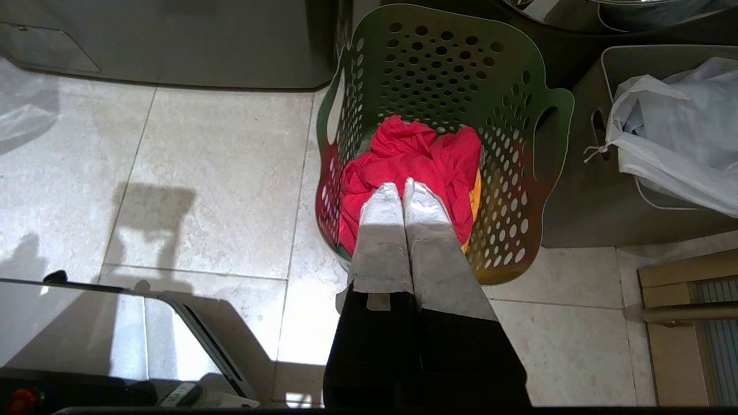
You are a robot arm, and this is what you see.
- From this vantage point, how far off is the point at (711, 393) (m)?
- 0.586 meters
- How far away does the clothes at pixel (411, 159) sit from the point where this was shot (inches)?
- 22.2 inches
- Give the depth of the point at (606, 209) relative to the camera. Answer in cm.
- 54.2 centimeters
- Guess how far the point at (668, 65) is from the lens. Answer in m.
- 0.585 meters
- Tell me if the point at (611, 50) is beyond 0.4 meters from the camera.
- Yes
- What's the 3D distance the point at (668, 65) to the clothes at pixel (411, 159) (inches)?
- 17.4 inches
